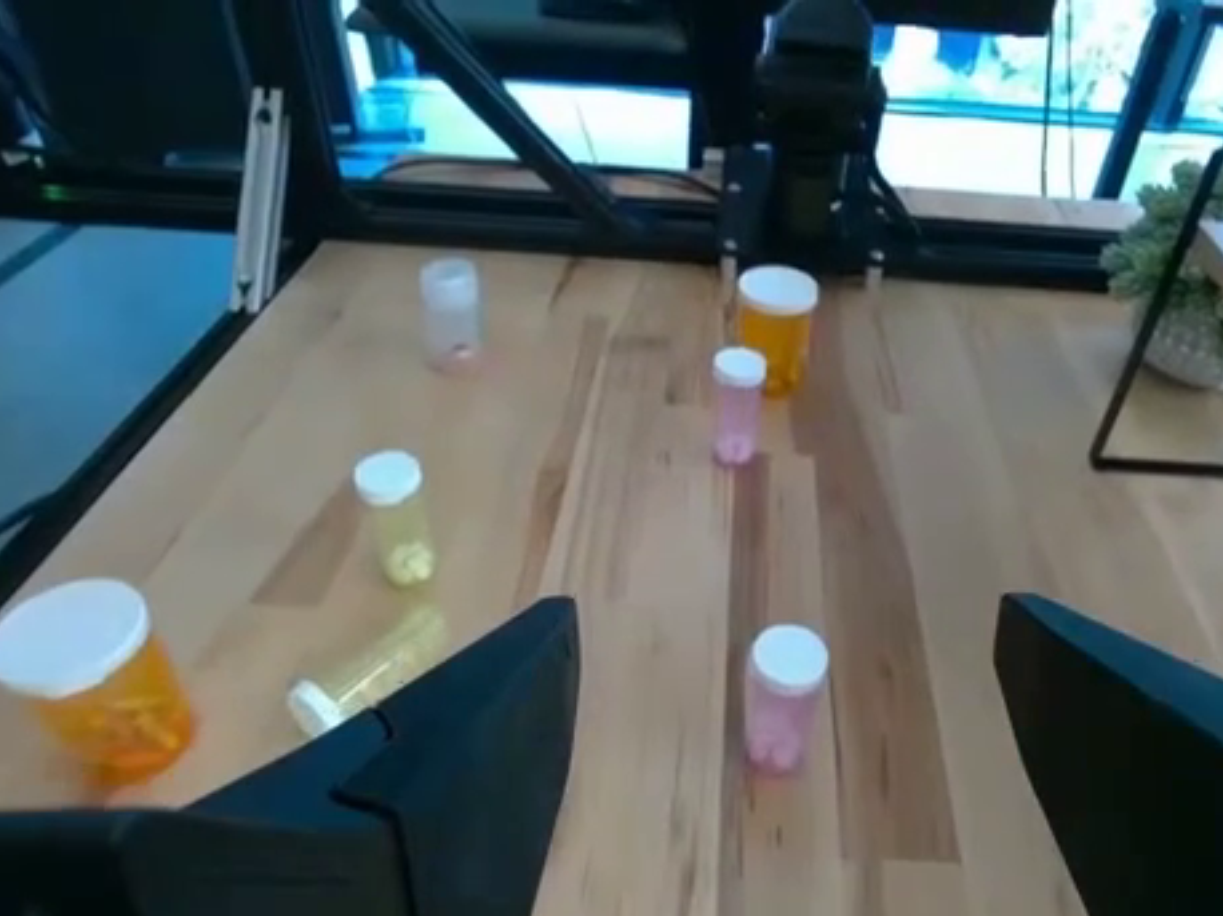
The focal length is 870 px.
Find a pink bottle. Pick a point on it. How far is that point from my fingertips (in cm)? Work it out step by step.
Where the fingertips would meet: pixel (803, 629), depth: about 10.9 cm
Pink bottle: pixel (789, 652), depth: about 30.2 cm
Ahead = object depth - fingertip depth = 30.2 - 10.9 = 19.3 cm
Right of the fingertips: about 1.4 cm
Down from the fingertips: about 4.1 cm
Straight-line distance = sqrt(ahead^2 + right^2 + down^2) = sqrt(19.3^2 + 1.4^2 + 4.1^2) = 19.8 cm
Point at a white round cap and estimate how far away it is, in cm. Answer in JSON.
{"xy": [76, 628], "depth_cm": 28.5}
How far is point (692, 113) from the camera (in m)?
0.980
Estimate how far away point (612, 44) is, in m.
0.921
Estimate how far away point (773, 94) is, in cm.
56.6
